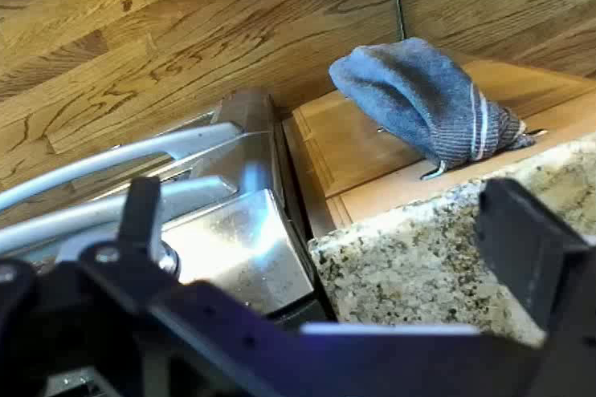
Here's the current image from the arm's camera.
Question: Estimate the hanging grey towel's real width, not how big it looks in the image. Report lengths in m.
Answer: 0.103

Question: Say the depth of the hanging grey towel. Report lengths in m.
Answer: 0.651

Question: How far does the granite counter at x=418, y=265 lie from the point of view of this shot in m?
Answer: 0.504

Question: How far apart are the hanging grey towel at x=418, y=96 and the granite counter in real space, point to point in m?
Answer: 0.222

